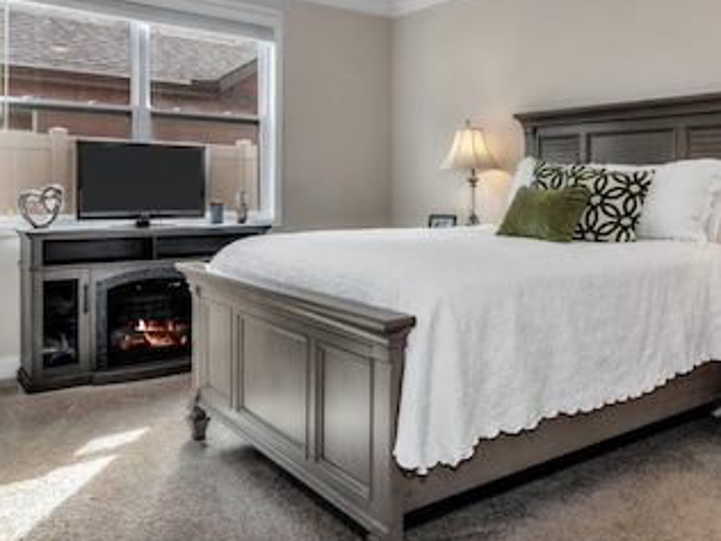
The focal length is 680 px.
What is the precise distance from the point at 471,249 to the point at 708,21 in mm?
1958

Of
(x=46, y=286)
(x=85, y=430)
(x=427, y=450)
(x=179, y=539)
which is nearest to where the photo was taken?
(x=427, y=450)

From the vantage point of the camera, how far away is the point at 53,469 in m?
3.01

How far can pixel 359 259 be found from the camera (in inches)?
91.0

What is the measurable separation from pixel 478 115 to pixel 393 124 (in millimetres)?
1004

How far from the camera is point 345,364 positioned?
212cm

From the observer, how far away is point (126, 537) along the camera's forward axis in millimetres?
2412

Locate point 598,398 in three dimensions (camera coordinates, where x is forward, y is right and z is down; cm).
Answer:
(237, 85, 45)

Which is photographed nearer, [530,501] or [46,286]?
[530,501]

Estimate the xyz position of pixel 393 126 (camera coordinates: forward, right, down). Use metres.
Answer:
(5.54, 0.29, -1.19)

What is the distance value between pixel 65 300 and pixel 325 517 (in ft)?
7.79

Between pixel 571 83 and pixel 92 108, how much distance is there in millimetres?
3010

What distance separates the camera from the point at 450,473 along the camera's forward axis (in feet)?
6.97

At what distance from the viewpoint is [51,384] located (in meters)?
4.11

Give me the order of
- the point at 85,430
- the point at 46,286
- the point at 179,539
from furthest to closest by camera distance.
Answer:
the point at 46,286
the point at 85,430
the point at 179,539

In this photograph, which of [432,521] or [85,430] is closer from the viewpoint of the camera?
[432,521]

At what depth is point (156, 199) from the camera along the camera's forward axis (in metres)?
4.55

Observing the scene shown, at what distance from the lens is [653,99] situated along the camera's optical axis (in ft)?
11.3

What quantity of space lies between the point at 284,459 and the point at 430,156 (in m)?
3.19

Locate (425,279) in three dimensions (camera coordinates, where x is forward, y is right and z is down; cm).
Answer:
(202, 20, 2)

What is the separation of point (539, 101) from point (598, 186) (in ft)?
4.43

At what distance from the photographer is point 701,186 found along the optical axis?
2.92 metres
